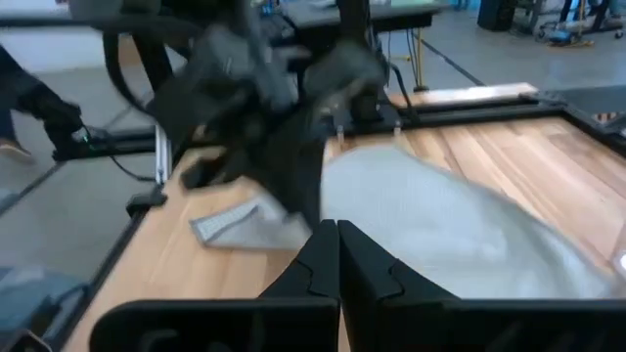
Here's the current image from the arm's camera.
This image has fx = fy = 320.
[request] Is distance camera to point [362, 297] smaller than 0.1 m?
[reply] yep
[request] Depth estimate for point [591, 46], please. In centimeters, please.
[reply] 334.5 cm
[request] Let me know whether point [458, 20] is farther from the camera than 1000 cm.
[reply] nope
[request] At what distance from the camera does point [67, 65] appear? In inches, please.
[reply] 169.4 in
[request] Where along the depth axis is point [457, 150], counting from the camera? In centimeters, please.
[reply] 53.4 cm
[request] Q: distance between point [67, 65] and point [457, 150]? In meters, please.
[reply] 5.427 m
